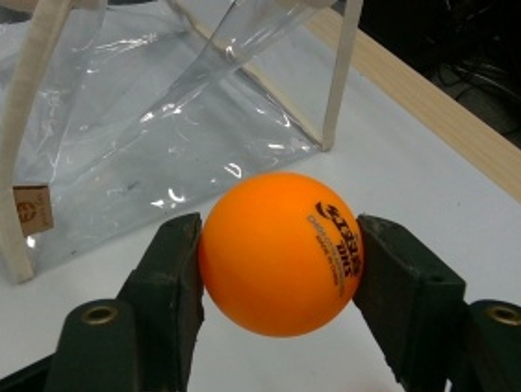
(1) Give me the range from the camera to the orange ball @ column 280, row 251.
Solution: 6.9 cm
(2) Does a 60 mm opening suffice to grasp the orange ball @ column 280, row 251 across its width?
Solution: yes
